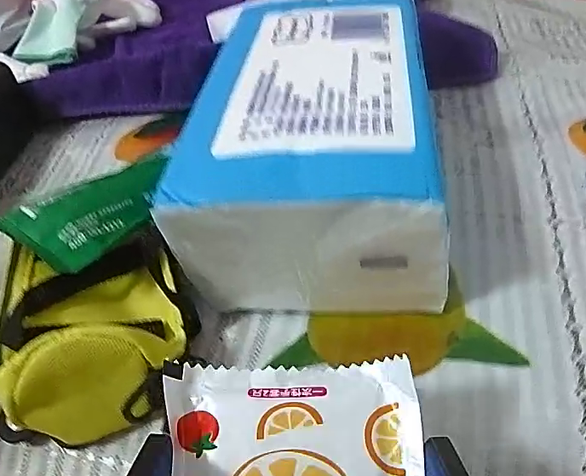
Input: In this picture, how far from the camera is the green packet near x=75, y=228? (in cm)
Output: roughly 19.3 centimetres
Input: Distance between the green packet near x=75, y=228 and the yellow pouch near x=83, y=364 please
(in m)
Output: roughly 0.066 metres
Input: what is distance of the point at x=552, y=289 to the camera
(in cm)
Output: roughly 17.5 centimetres
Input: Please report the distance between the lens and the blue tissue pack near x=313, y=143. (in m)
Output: roughly 0.161 metres
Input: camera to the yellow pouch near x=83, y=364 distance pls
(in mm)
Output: roughly 147 millimetres
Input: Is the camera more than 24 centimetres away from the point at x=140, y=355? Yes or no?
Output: no
